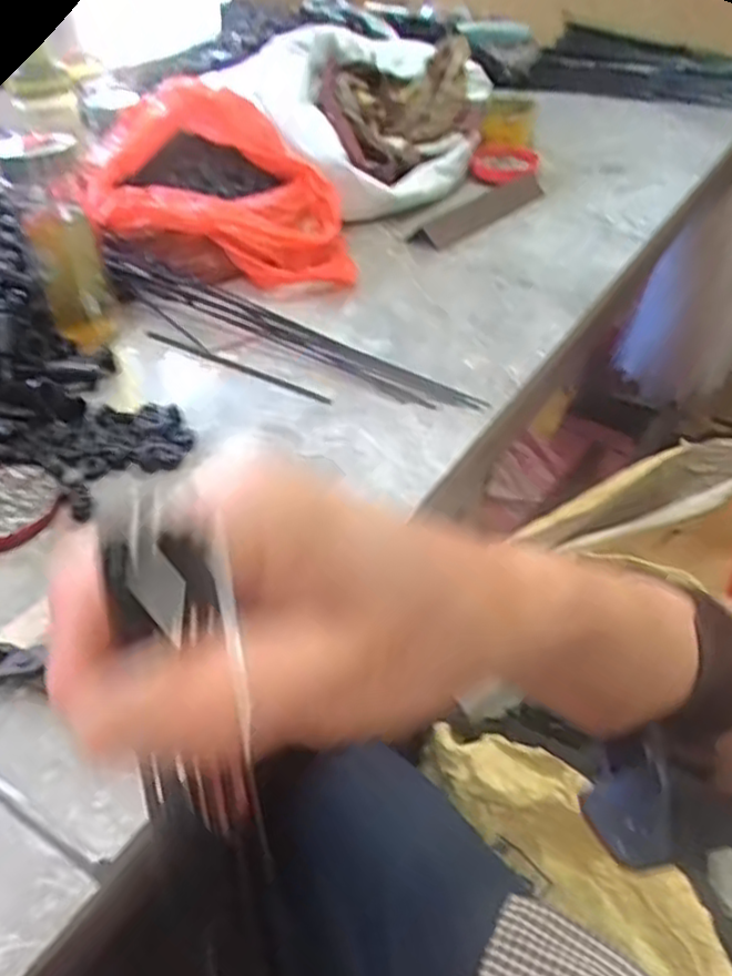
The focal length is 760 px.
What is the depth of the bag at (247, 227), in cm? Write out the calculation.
Edges: (71, 178), (357, 274)
Actual size ≈ 33.2 cm
Apparent size = sqrt((357 - 71)^2 + (274 - 178)^2) = 302 px
Distance = focal length * actual size / apparent size = 760 * 33.2 / 302 = 83.5 cm
